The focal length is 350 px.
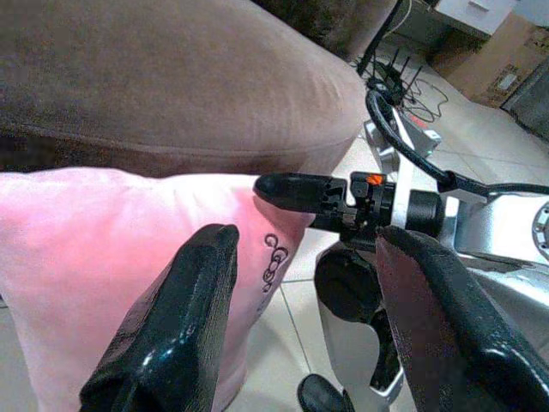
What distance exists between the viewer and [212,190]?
0.282m

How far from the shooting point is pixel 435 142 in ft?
4.252

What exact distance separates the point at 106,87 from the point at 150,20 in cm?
10.2

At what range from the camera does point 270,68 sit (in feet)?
1.338

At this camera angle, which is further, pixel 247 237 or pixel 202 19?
pixel 202 19

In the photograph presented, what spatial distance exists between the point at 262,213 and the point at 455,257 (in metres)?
0.223

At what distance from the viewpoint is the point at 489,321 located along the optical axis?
0.061 meters

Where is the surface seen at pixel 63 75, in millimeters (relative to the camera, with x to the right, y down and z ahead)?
(-167, -103, 267)

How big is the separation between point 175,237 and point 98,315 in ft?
0.254

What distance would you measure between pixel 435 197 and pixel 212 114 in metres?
0.208

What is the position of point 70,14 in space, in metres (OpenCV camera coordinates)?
(-0.176, -0.164, 0.291)

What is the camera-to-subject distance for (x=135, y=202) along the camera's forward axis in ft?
0.785

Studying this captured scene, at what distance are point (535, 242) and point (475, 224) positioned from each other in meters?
0.033

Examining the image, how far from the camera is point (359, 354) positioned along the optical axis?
0.430 metres

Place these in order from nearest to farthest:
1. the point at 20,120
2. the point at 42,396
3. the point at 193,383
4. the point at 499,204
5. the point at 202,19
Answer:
the point at 193,383 → the point at 499,204 → the point at 20,120 → the point at 42,396 → the point at 202,19

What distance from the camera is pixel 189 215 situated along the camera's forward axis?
253 mm

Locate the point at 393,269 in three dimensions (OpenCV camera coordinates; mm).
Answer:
(30, 16, 92)

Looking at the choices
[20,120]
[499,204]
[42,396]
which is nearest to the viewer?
[499,204]

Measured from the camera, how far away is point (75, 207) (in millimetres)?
225

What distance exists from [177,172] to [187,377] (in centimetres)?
28.7

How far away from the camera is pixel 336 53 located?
660 millimetres

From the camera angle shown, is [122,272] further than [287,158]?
No

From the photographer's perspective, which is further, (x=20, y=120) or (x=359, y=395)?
(x=359, y=395)
